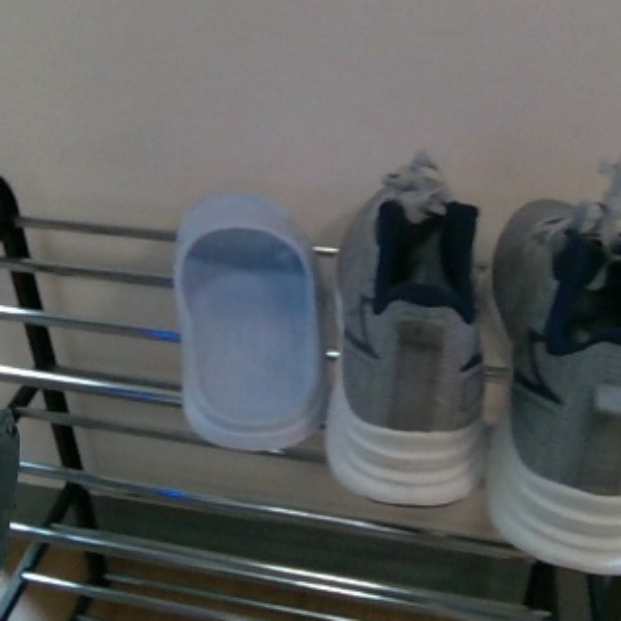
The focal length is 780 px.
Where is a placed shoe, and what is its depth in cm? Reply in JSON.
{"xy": [406, 400], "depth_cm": 38.1}
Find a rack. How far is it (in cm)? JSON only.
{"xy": [253, 620], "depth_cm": 87.6}
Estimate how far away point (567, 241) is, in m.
0.410
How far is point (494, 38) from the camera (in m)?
0.505
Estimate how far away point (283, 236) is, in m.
0.501
